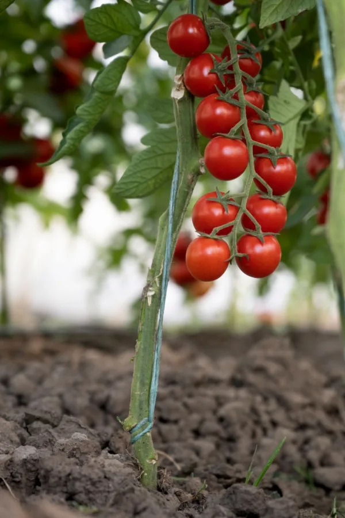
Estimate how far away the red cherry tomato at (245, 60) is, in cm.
79.4
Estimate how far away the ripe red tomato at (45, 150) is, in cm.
154.0
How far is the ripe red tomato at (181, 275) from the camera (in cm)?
227.1
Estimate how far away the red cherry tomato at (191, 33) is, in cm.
77.9
